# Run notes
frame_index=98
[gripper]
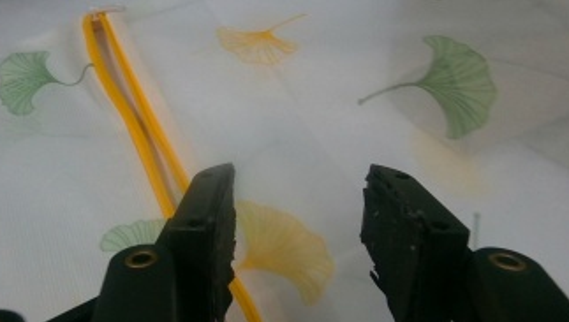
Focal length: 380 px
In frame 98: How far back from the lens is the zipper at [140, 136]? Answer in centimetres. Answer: 19.6 cm
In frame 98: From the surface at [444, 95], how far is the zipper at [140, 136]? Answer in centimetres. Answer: 16.8 cm
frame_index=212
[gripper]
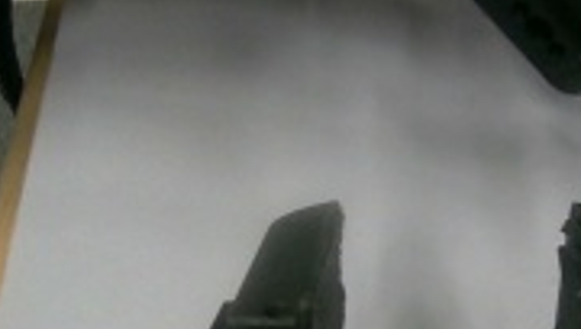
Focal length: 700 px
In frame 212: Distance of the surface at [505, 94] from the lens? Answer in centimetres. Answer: 16.0 cm
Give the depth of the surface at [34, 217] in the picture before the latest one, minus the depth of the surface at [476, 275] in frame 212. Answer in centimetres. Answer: 3.5 cm
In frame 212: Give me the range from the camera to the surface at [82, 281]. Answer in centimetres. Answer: 14.9 cm
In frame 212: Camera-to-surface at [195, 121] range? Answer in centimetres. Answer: 16.9 cm
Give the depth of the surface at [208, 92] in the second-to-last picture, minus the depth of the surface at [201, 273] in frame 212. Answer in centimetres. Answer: 7.1 cm
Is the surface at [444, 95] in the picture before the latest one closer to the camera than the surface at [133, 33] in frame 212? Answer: No
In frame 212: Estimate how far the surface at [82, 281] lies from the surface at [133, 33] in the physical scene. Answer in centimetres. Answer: 6.9 cm
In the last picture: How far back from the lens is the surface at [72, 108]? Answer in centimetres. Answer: 17.7 cm
